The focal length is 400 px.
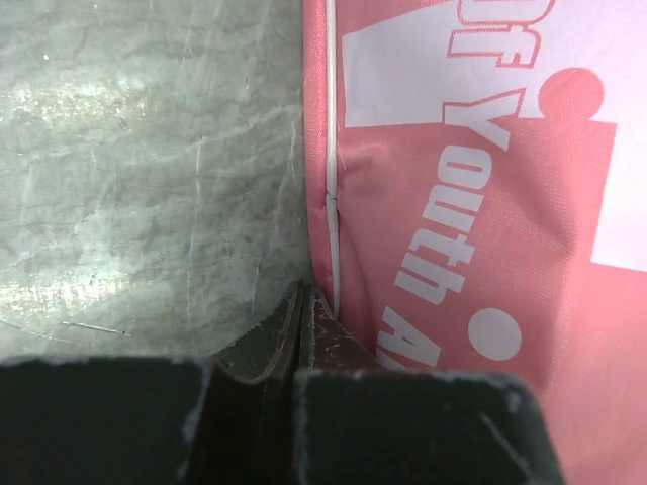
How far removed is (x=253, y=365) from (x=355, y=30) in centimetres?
10.4

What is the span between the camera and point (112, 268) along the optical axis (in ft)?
0.427

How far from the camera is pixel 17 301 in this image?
12.2 cm

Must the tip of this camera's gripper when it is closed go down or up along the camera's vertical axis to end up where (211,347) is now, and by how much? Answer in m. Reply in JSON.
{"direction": "down", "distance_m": 0.020}

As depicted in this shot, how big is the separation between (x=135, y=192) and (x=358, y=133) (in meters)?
0.075

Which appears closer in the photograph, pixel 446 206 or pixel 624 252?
pixel 624 252

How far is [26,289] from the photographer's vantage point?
0.123m

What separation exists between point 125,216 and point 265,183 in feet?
0.157

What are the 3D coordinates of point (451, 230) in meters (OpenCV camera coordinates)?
(0.034, -0.004, 0.105)

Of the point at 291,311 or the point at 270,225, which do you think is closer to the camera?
the point at 291,311

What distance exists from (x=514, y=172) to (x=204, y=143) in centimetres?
9.6

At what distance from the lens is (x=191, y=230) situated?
5.38 inches

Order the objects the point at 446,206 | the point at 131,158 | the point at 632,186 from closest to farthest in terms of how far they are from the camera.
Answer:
the point at 632,186, the point at 446,206, the point at 131,158

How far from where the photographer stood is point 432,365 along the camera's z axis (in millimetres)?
112

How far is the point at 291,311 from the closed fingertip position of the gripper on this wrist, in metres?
0.037

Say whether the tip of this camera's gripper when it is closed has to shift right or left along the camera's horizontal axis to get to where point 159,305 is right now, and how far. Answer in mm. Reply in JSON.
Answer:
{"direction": "left", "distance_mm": 51}

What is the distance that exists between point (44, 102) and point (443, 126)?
11.6 centimetres

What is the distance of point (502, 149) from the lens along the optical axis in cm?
9.3

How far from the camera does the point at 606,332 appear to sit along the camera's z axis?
0.087 metres

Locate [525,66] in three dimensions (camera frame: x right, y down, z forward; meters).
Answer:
(0.046, -0.040, 0.088)

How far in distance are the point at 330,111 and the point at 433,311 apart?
73 mm

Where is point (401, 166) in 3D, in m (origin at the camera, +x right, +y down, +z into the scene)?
(0.023, -0.023, 0.116)

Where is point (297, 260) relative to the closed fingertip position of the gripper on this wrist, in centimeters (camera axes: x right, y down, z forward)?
(-0.3, -1.2, 0.3)

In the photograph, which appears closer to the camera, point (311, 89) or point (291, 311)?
point (291, 311)

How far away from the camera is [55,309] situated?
0.126m

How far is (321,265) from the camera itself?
0.146m

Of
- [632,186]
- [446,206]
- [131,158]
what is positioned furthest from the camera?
[131,158]
